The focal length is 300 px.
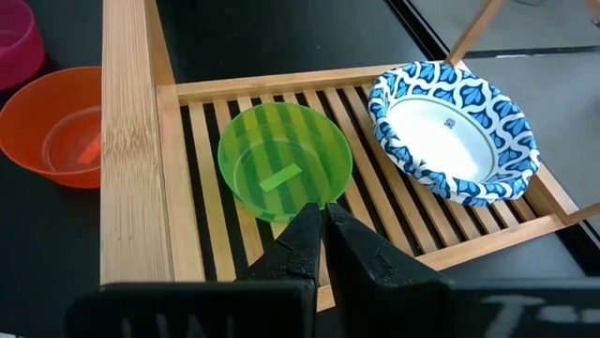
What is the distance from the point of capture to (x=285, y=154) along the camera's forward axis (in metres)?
0.31

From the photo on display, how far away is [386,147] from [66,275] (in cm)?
28.7

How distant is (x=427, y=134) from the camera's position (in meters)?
0.35

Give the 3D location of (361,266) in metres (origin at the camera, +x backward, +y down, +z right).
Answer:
(-0.065, 0.020, 0.013)

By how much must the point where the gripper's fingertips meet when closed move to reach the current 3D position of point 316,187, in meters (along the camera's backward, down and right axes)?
(-0.190, -0.002, 0.005)

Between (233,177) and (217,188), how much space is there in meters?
0.02

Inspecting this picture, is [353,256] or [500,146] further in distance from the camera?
[500,146]

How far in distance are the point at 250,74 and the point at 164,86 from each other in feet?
0.35

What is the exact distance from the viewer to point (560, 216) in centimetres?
31.6

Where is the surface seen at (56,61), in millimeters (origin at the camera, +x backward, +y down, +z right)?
(-344, -123, -276)

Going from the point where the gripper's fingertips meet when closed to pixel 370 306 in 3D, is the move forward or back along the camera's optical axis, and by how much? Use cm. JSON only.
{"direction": "back", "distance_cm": 4.9}

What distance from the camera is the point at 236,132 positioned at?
0.953 ft

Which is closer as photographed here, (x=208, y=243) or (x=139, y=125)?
(x=139, y=125)

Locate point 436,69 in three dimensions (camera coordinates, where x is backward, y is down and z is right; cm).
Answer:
(-35.4, -11.8, 15.9)

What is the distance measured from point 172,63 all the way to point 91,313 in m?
0.39

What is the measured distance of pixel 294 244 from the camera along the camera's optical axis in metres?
0.07

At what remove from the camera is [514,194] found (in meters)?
0.27

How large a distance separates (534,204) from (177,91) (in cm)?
40.9

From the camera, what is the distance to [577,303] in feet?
0.12

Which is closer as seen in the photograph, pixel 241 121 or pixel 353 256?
pixel 353 256

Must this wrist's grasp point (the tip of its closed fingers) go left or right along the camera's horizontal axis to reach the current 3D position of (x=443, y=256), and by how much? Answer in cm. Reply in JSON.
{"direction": "right", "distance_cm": 11.7}

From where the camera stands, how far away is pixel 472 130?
35.2 centimetres

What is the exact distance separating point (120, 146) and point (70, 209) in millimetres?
200

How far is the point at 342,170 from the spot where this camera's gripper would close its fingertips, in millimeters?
174

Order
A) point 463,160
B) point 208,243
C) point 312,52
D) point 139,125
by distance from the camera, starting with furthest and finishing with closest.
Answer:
point 312,52 → point 463,160 → point 208,243 → point 139,125

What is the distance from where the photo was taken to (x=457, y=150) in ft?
1.13

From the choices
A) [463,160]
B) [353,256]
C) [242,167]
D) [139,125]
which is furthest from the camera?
[463,160]
